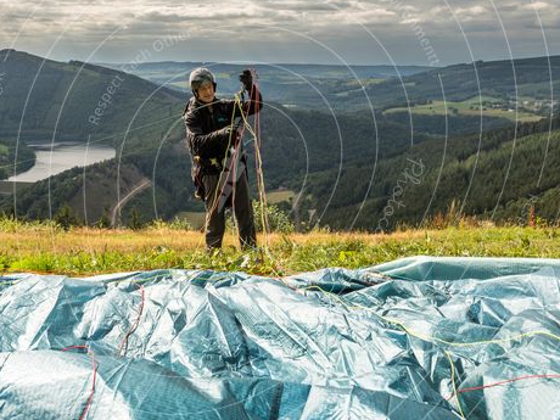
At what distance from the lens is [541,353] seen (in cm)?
473

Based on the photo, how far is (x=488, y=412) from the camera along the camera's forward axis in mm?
4431

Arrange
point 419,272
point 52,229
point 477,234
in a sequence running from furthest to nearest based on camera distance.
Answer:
point 52,229 > point 477,234 > point 419,272

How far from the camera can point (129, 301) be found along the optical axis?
21.0 ft

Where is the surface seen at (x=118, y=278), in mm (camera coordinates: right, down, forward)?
(-1953, 826, 7960)

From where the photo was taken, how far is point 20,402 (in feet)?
13.4

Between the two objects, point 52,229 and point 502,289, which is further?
point 52,229

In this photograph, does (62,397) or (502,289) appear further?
(502,289)

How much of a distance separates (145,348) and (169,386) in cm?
146

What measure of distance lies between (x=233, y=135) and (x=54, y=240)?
20.6 ft

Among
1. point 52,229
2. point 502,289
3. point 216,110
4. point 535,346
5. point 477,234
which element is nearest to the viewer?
point 535,346

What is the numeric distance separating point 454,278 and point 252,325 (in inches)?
141

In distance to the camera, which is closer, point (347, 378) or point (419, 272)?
point (347, 378)

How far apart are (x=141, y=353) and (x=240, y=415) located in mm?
1680

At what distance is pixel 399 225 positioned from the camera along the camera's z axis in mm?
19261

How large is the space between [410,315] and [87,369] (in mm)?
3154

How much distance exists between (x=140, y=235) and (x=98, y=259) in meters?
6.10

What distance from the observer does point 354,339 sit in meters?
5.72

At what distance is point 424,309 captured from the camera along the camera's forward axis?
253 inches

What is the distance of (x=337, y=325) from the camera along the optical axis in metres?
5.91

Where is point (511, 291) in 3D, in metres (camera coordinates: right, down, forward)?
(2.28, 0.81, 6.79)

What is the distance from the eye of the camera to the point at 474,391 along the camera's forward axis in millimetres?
4713

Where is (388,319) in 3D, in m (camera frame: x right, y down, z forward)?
(0.97, 0.99, 6.11)
